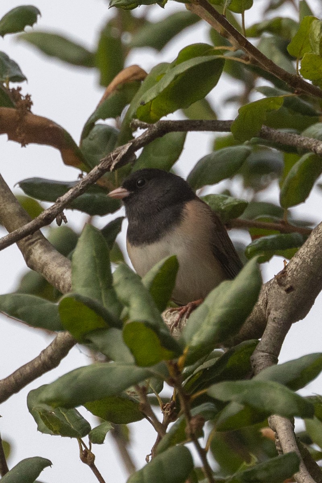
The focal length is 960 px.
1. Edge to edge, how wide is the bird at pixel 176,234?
Roughly 53 millimeters.
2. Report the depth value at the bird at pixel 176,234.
Roughly 521 millimeters.
